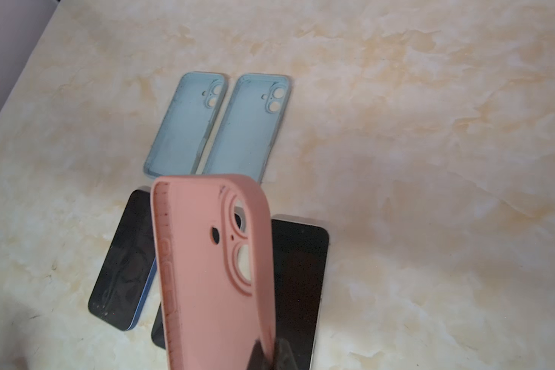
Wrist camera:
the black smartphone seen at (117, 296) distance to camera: 29 cm.
